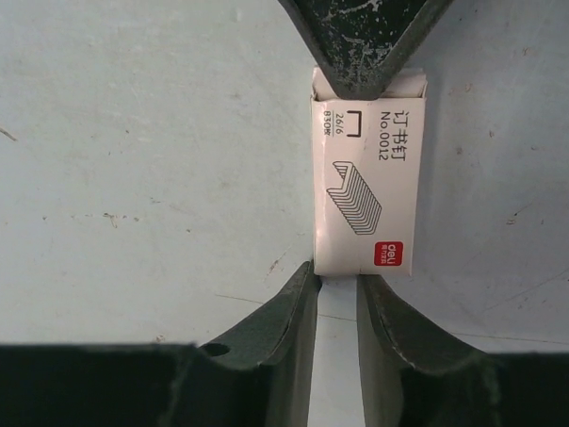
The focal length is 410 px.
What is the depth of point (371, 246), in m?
0.122
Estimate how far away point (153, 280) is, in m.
0.154
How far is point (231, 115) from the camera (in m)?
0.123
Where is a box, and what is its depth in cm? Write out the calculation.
Position in the image: (365, 131)
Opposite edges: (314, 171), (419, 173)
Size in the image = sqrt((419 - 314)^2 + (173 - 171)^2) = 105 px
Actual size: about 2.9 cm
Depth = focal length * actual size / size in the image = 410 * 2.9 / 105 = 11.3 cm
